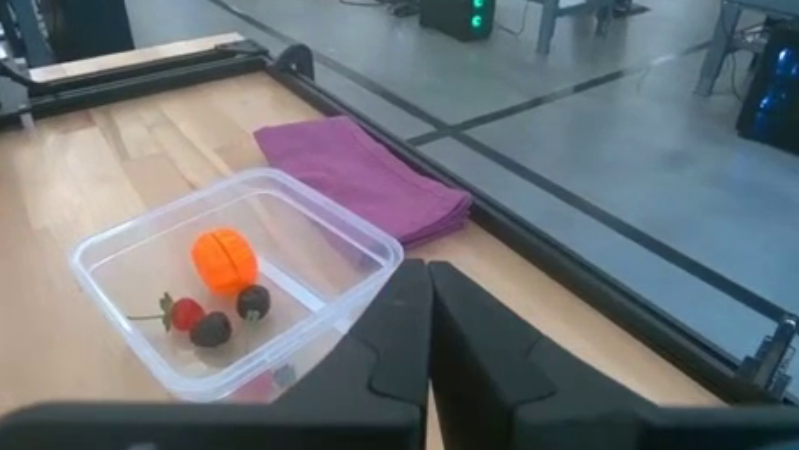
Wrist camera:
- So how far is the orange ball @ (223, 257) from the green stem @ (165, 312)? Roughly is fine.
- 5 centimetres
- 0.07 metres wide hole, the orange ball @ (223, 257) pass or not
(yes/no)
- yes
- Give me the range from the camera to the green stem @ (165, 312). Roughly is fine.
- 40 centimetres
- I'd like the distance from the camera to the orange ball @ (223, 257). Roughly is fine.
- 41 centimetres
